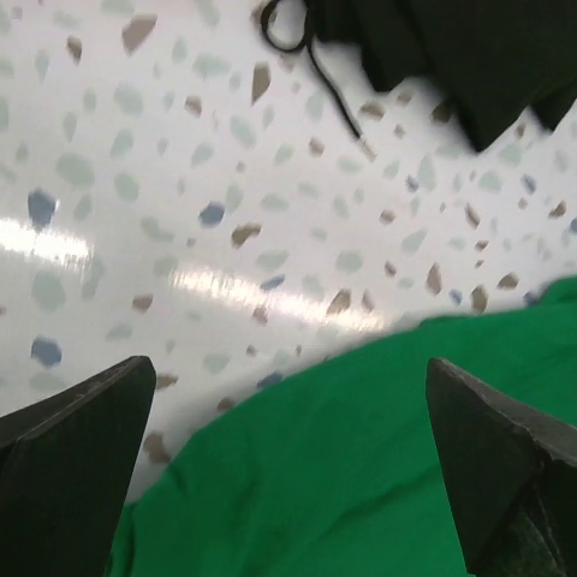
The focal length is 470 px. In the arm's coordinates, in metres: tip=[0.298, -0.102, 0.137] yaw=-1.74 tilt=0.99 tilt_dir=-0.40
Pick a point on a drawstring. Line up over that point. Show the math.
Drawstring: pixel (308, 39)
Where the gripper would land: (222, 357)
Offset right in the picture ≈ 0.045 m
Offset up in the picture ≈ 0.198 m
Picture right, in the arm's axes = (cos(yaw), sin(yaw)) = (cos(-1.74), sin(-1.74)) = (-0.168, -0.986)
Picture up, in the arm's axes = (-sin(yaw), cos(yaw)) = (0.986, -0.168)
Move = offset right × picture right + offset up × picture up = 0.045 × (-0.168, -0.986) + 0.198 × (0.986, -0.168) = (0.188, -0.078) m
New position = tip + move = (0.298, -0.102) + (0.188, -0.078) = (0.486, -0.180) m
Length of the move = √(0.188² + (-0.078)²) = 0.204 m
Lined up to begin with (within 0.02 m)? 0.204 ≥ 0.02, so no
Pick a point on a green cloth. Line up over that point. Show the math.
Green cloth: pixel (313, 481)
Where the gripper would land: (222, 357)
Offset right in the picture ≈ 0.053 m
Offset up in the picture ≈ -0.071 m
Picture right, in the arm's axes = (cos(yaw), sin(yaw)) = (cos(-1.74), sin(-1.74)) = (-0.168, -0.986)
Picture up, in the arm's axes = (-sin(yaw), cos(yaw)) = (0.986, -0.168)
Move = offset right × picture right + offset up × picture up = 0.053 × (-0.168, -0.986) + (-0.071) × (0.986, -0.168) = (-0.079, -0.040) m
New position = tip + move = (0.298, -0.102) + (-0.079, -0.040) = (0.219, -0.142) m
Length of the move = √((-0.079)² + (-0.040)²) = 0.089 m
Lined up to begin with (within 0.02 m)? 0.089 ≥ 0.02, so no
